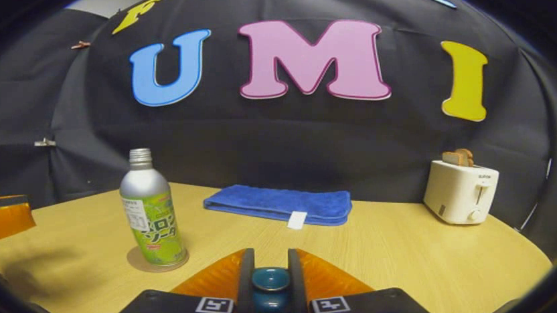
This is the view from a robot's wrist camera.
[request] Give me the depth of point <226, 47>.
[reply] I'd estimate 0.471 m.
[request] Give me the depth of point <263, 173>.
[reply] I'd estimate 0.585 m.
[request] Give me the depth of point <379, 274>.
[reply] I'd estimate 0.211 m.
[request] Give me the depth of point <353, 300>.
[reply] I'd estimate 0.057 m.
[request] Give me the depth of point <243, 67>.
[reply] I'd estimate 0.486 m.
[request] Give me the depth of point <408, 66>.
[reply] I'd estimate 0.391 m.
[request] how about point <349, 152>, is it farther than 0.3 m from the camera
Reply YES or NO.
[reply] YES
[request] what is distance between point <263, 173> and point <226, 47>
[reply] ~0.438 m
